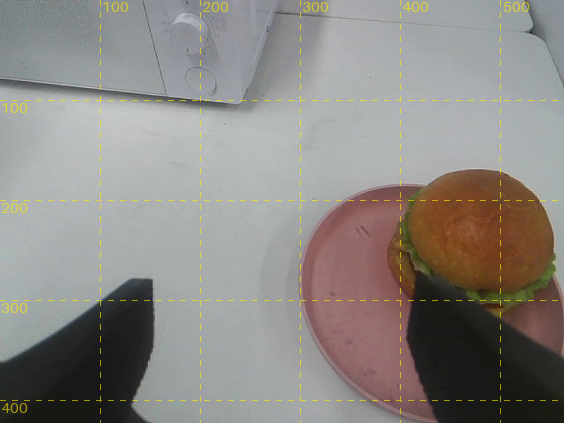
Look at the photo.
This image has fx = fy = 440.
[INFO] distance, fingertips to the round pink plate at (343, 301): 26.0 cm.
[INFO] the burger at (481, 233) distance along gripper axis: 15.8 cm.
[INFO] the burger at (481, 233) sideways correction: Right: 13.4 cm.
